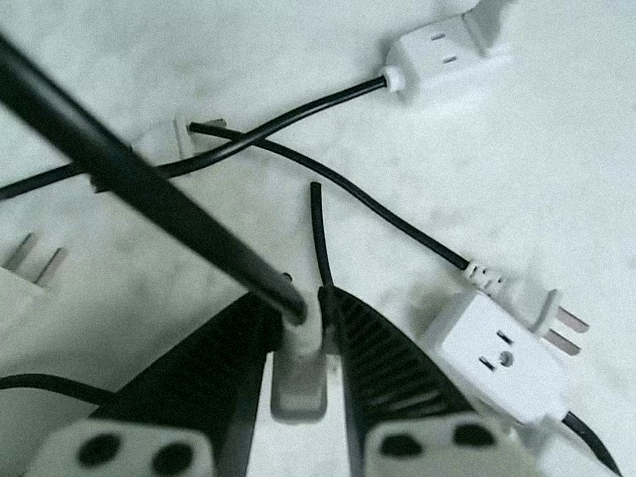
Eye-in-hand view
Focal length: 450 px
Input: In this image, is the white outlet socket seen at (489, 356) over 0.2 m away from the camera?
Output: no
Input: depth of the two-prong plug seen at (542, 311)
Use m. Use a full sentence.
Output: The estimated depth of the two-prong plug seen at (542, 311) from the camera is 0.176 m.
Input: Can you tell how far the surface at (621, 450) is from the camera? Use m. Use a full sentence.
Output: From the lens, the surface at (621, 450) is about 0.181 m away.
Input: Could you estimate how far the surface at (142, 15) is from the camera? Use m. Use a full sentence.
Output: From where the picture was taken, the surface at (142, 15) is about 0.196 m away.
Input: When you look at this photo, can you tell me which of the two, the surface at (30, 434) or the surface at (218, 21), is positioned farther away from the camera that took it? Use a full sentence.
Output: From the camera's viewpoint, the farther of the surface at (30, 434) and the surface at (218, 21) is the surface at (218, 21).
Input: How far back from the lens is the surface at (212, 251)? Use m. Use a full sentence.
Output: The surface at (212, 251) is at a depth of 0.073 m.
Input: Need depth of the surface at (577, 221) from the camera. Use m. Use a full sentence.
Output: The camera is separated from the surface at (577, 221) by 0.201 m.
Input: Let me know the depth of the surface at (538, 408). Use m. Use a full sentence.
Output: The surface at (538, 408) lies at roughly 0.161 m from the camera.
